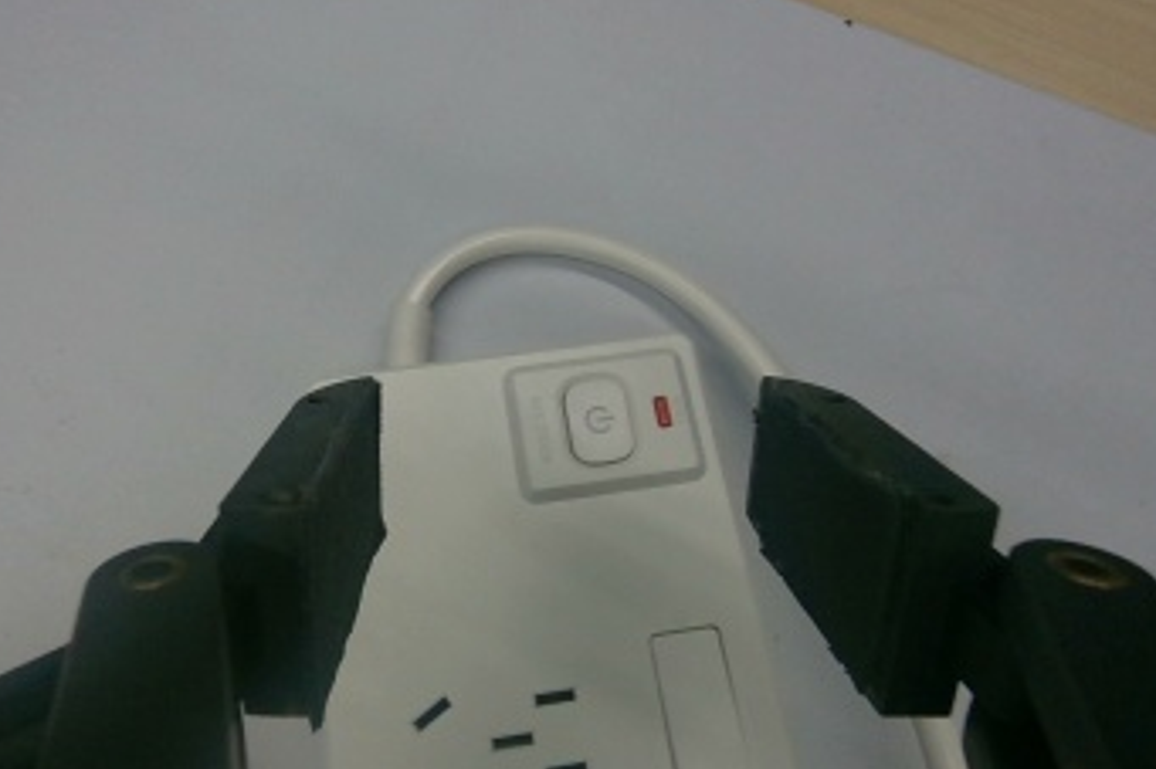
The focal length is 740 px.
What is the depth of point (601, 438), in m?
0.15
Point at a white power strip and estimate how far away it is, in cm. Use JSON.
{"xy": [547, 658], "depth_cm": 13.8}
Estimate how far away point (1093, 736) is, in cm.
5.1
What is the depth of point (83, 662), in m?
0.06
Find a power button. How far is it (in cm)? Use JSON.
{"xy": [598, 425], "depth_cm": 15.0}
